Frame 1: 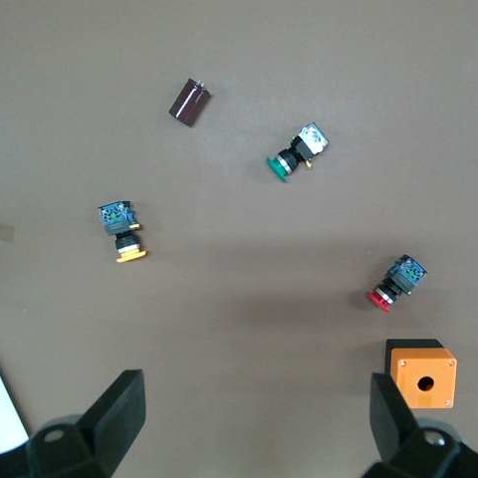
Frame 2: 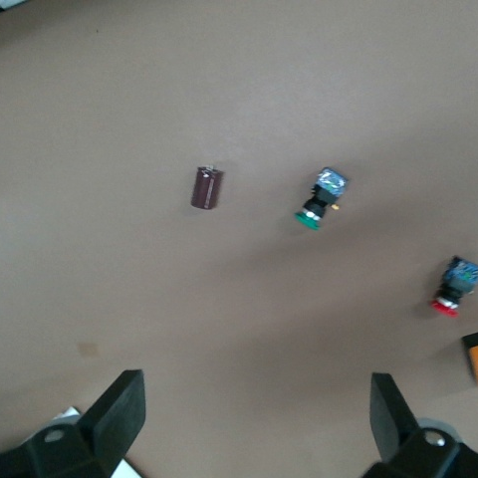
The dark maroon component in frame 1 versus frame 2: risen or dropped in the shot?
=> risen
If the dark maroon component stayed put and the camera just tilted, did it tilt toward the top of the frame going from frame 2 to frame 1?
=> no
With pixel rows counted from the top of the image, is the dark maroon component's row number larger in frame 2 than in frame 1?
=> yes
